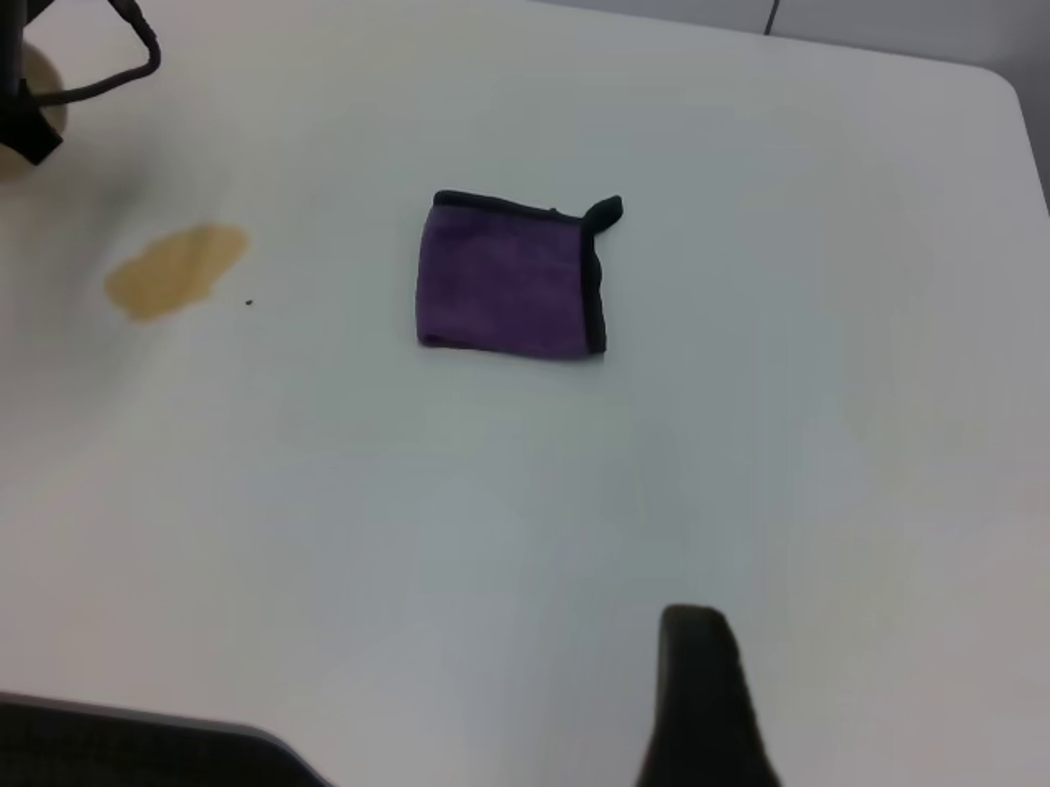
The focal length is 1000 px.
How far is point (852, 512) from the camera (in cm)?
54.8
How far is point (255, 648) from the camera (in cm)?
48.0
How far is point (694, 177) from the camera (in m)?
0.685
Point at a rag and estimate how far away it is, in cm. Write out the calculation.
Pixel: (506, 279)
Opposite edges: (419, 265), (601, 280)
Size in the image = sqrt((601 - 419)^2 + (280 - 265)^2) = 183 px
Real size ≈ 11.1 cm
Depth = focal length * real size / size in the image = 1000 * 11.1 / 183 = 60.7 cm
